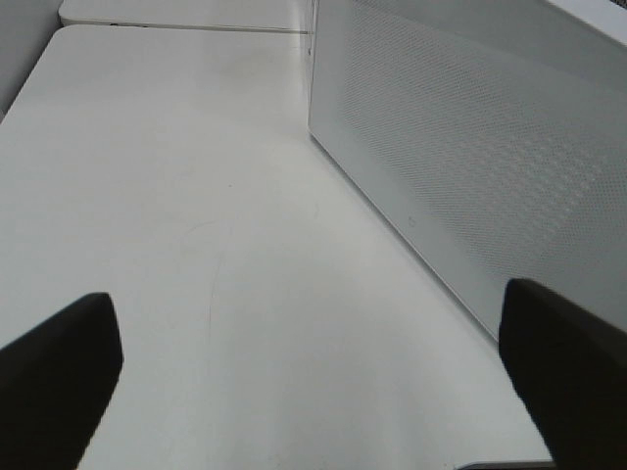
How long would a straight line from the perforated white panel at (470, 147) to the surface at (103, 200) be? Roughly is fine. About 34cm.
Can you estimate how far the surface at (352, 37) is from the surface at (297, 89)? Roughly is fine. About 20cm.
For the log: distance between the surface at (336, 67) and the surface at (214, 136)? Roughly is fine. About 17cm.
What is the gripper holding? Nothing
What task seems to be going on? No clear task; the surface is empty
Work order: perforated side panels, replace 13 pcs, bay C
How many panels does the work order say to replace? The work order says to replace 13 pcs.
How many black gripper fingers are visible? Two
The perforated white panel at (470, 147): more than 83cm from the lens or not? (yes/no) No.
